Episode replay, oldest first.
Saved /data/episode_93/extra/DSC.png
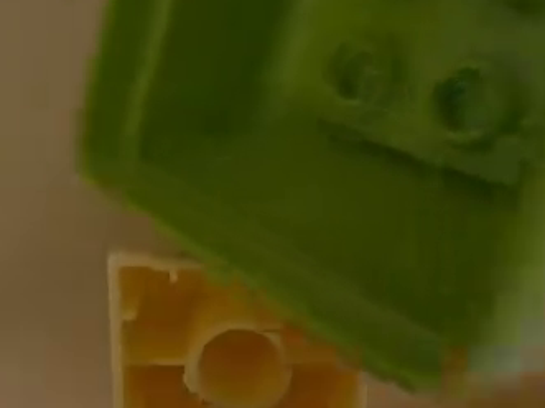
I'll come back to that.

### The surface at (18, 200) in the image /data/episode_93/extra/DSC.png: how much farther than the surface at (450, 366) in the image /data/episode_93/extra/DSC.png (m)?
Around 0.044 metres

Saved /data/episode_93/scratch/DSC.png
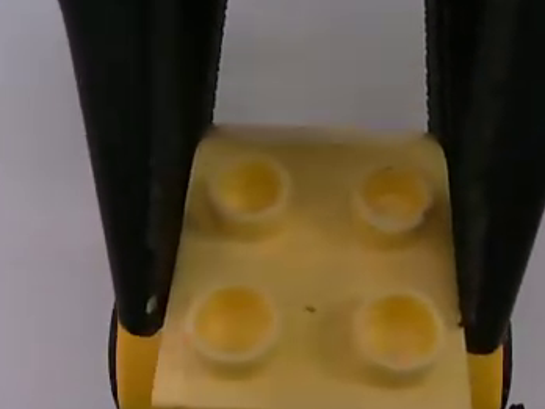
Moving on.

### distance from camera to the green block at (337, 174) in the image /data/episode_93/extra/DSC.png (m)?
Around 0.088 metres

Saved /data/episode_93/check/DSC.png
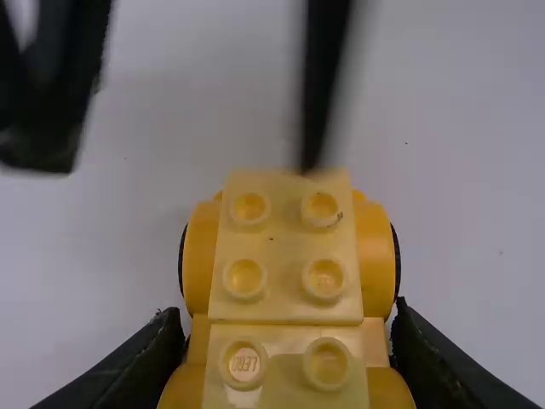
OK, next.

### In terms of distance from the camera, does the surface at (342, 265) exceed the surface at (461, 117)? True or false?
False

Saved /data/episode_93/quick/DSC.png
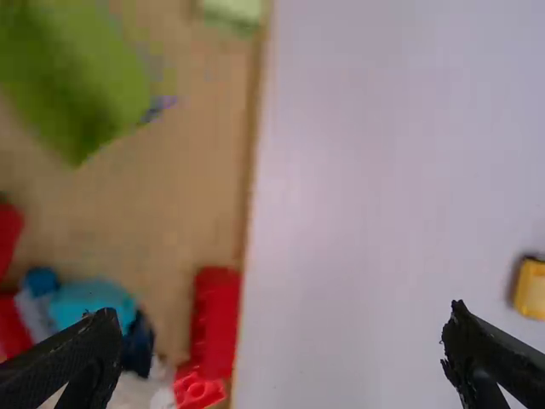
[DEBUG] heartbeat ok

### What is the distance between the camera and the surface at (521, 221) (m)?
Around 0.332 metres

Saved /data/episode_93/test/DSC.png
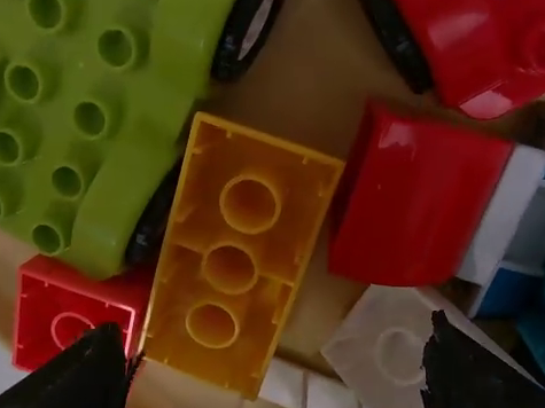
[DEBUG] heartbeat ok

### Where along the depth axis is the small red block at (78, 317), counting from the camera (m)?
Around 0.117 metres

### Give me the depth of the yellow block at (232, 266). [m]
Around 0.104 metres

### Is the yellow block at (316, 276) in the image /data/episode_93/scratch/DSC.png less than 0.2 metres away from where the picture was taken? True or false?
True

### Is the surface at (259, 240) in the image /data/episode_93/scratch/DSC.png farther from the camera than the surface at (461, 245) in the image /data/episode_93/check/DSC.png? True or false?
False

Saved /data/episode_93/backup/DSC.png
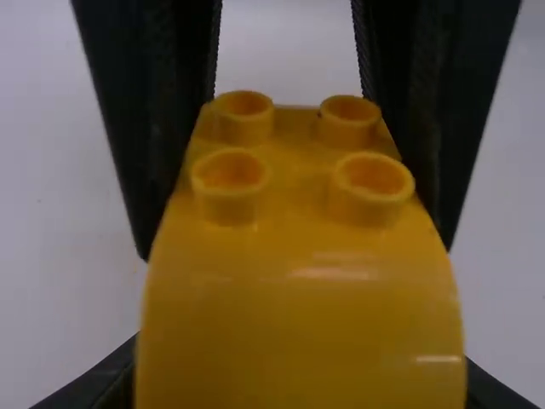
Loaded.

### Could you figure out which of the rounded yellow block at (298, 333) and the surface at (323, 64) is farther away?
The surface at (323, 64)

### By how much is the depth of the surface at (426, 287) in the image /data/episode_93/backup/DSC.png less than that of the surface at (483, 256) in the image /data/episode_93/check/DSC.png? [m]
0.080 metres

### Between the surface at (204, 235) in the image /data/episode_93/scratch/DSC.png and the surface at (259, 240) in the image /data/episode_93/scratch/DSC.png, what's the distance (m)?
Around 0.006 metres

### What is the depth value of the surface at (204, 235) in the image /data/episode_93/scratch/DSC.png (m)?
Around 0.072 metres

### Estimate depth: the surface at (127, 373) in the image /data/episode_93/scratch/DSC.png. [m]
Around 0.080 metres

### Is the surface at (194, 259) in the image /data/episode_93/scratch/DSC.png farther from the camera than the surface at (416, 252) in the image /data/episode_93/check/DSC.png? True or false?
False

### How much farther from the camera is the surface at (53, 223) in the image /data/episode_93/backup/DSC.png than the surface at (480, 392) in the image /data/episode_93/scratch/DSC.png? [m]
0.054 metres

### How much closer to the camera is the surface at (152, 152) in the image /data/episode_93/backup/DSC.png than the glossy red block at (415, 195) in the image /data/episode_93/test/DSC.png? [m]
0.047 metres

